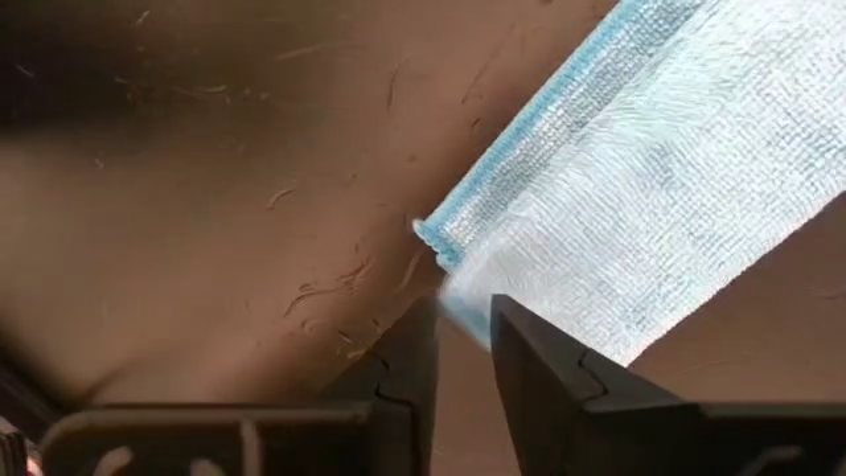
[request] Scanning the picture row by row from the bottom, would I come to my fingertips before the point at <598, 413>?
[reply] No.
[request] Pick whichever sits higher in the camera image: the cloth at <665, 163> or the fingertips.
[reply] The cloth at <665, 163>.
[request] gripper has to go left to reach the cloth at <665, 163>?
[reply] No.
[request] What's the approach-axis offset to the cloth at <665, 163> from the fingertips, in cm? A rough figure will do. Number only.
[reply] 3
